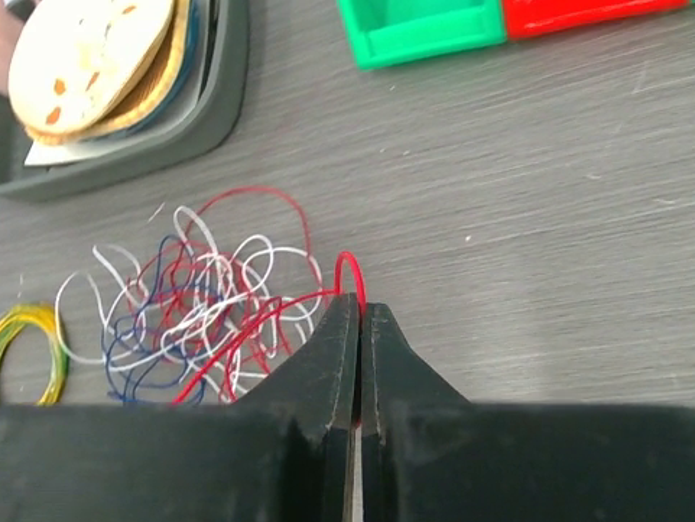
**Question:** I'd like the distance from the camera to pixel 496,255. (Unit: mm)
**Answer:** roughly 397 millimetres

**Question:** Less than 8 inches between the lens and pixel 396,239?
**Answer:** no

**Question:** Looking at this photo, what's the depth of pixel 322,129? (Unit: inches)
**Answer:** roughly 19.4 inches

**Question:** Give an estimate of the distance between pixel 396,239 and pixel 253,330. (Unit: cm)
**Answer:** roughly 13.7 centimetres

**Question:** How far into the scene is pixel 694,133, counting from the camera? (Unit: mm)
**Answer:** roughly 360 millimetres

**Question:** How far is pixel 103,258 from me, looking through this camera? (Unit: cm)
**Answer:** roughly 56.5 centimetres

